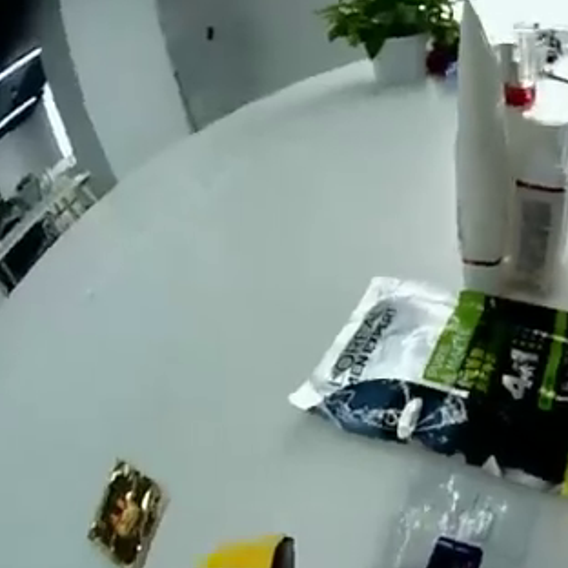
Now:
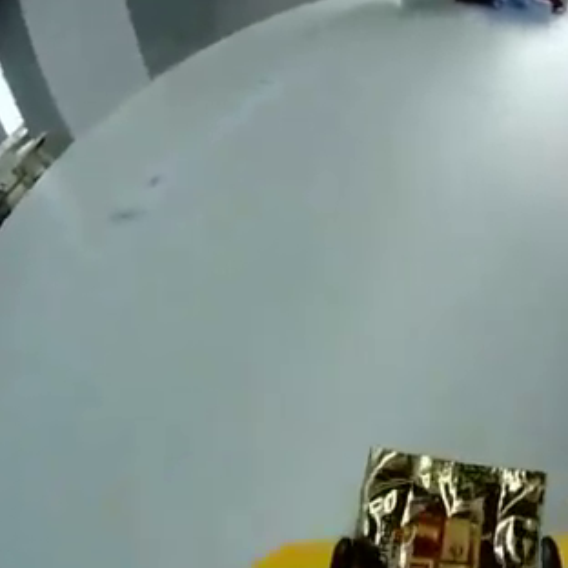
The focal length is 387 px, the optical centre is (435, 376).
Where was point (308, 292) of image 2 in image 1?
[134, 370]
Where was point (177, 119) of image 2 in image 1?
[148, 212]
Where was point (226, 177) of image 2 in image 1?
[141, 280]
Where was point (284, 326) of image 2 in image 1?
[119, 389]
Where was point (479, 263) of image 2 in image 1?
[208, 358]
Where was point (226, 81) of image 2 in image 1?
[192, 176]
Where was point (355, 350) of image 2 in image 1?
[135, 407]
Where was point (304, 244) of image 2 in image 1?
[146, 339]
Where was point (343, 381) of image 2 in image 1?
[125, 422]
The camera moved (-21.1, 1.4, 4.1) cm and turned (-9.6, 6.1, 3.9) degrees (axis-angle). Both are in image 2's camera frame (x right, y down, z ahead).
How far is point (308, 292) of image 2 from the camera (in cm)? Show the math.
In image 1: (134, 370)
Lens distortion: too large to triangulate
Depth by eye ≈ 17.2 cm
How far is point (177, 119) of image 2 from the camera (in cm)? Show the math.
In image 1: (148, 212)
Lens distortion: too large to triangulate
Depth by eye ≈ 30.8 cm
